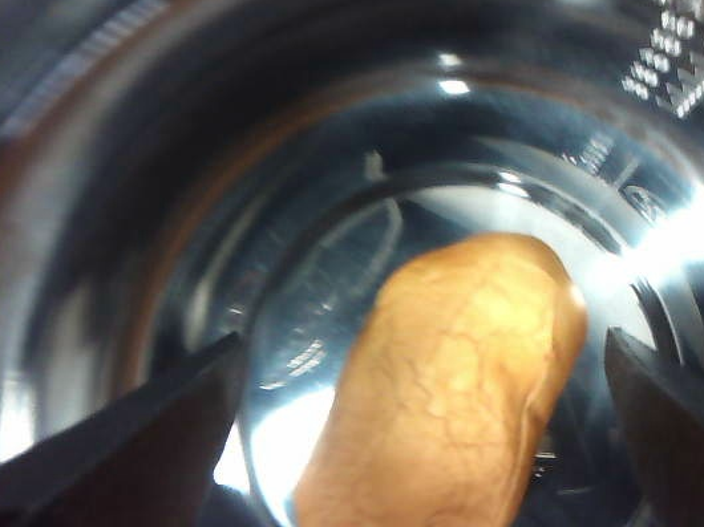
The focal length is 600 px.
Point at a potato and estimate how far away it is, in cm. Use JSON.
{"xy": [462, 355], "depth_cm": 12.2}
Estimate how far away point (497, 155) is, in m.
0.19
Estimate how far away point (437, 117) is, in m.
0.18
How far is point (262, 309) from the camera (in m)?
0.20
